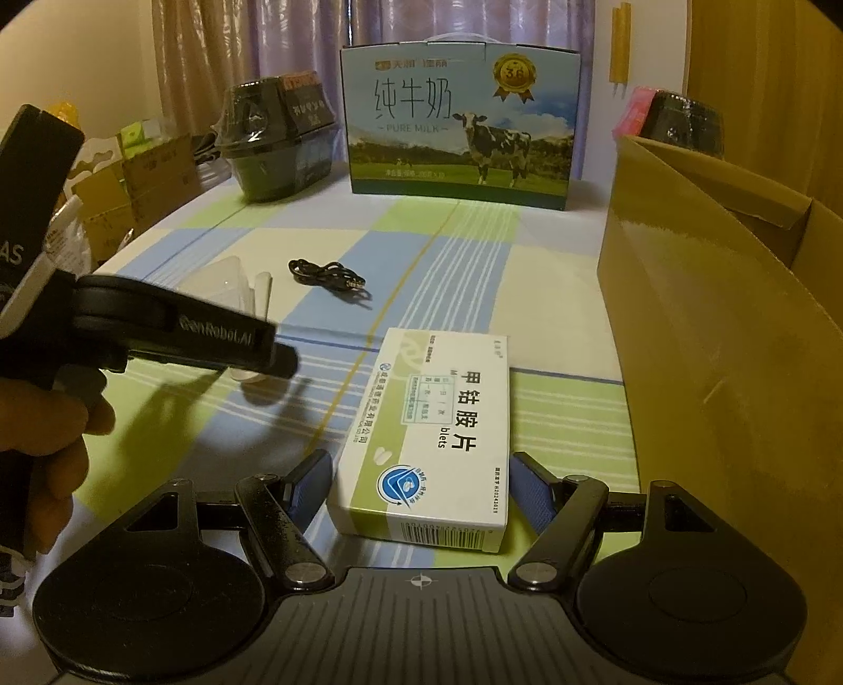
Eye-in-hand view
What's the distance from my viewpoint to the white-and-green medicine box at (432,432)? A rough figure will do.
6 inches

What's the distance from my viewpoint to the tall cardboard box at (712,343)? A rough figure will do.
4 inches

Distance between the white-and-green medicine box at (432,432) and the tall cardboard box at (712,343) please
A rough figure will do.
4 inches

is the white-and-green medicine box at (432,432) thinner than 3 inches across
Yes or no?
yes

